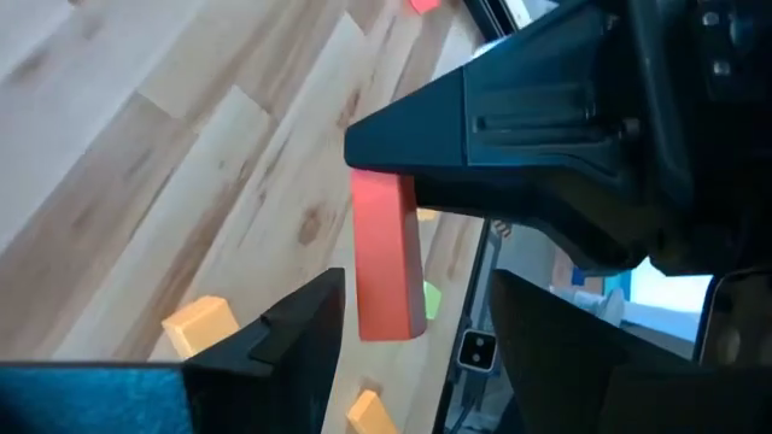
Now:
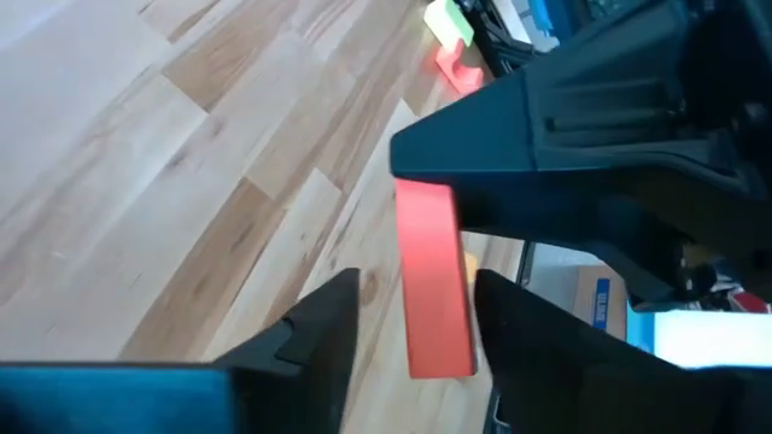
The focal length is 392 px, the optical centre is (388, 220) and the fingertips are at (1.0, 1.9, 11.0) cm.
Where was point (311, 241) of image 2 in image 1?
[234, 170]
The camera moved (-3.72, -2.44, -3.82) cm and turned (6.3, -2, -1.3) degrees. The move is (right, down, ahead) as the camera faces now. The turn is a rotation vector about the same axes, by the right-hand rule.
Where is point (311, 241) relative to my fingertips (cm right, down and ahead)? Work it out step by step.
Match in image 1: (234, 170)
Lens distortion: small
With the camera's turn undone = (234, 170) rotated by (-6.3, 2, 1.3) degrees = (251, 210)
Parallax in x = 251 - 311 = -60 px
Pixels from centre = 251 - 388 = -137 px
Depth = (focal length * move right - pixels from centre * move ahead) / parallax = (392 * (-3.72) - (-137) * (-3.82)) / (-60) = (-1458.24 - 523.34) / (-60) = -1981.58 / (-60) = 33.0 cm
Right of the camera = (x - centre x) * depth / focal length = (311 - 388) * 33.0 / 392 = -6.5 cm
Down from the camera = (y - centre y) * depth / focal length = (241 - 220) * 33.0 / 392 = 1.8 cm
Offset = (right, down, depth) - fingertips = (-6.5, 1.8, 33.0) - (1.0, 1.9, 11.0) = (-7.5, -0.1, 22.0) cm
Between the fingers? no
